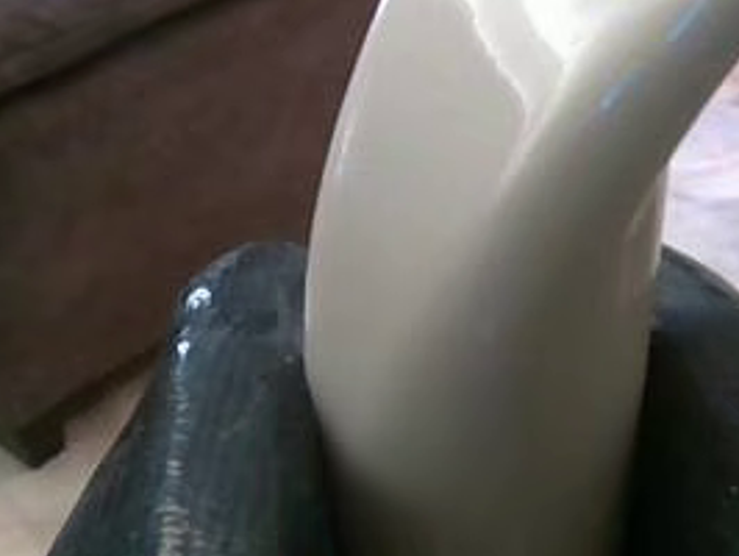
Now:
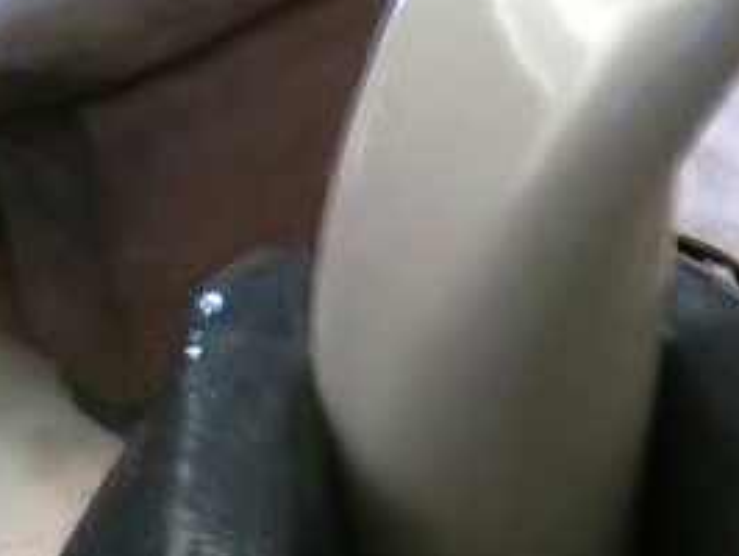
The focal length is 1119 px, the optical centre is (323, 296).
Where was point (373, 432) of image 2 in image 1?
moved
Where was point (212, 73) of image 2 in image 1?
[76, 95]
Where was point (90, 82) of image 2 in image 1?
out of view
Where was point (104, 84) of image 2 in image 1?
out of view
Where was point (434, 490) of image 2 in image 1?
on the gripper
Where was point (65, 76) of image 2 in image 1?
out of view
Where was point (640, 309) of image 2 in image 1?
on the gripper
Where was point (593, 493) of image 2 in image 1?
on the gripper
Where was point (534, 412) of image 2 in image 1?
on the gripper
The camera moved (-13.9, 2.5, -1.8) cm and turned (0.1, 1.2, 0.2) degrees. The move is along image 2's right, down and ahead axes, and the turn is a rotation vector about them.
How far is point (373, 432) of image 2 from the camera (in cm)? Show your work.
In image 1: it moved, so can't triangulate
Depth ≈ 6.5 cm
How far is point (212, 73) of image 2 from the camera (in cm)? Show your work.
In image 1: (76, 95)
Lens distortion: small
Without the rotation = (76, 95) rotated by (-0.1, -1.2, -0.2) degrees = (51, 97)
Parallax in x = 51 - 212 = -161 px
Pixels from centre = 51 - 323 = -272 px
Depth = (focal length * move right - pixels from centre * move ahead) / parallax = (1119 * (-13.9) - (-272) * (-1.8)) / (-161) = (-15554.1 - 489.6) / (-161) = -16043.7 / (-161) = 99.7 cm
